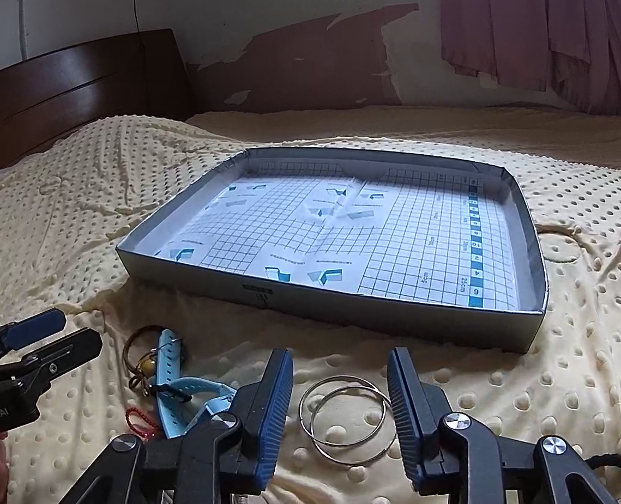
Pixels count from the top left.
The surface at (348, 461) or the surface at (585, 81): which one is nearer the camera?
the surface at (348, 461)

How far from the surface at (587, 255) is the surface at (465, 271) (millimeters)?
127 millimetres

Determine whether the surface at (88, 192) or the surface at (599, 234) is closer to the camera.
the surface at (599, 234)

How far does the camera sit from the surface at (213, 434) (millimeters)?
71 millimetres

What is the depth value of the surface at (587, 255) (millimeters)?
221 millimetres

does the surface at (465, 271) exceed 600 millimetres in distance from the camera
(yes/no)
no

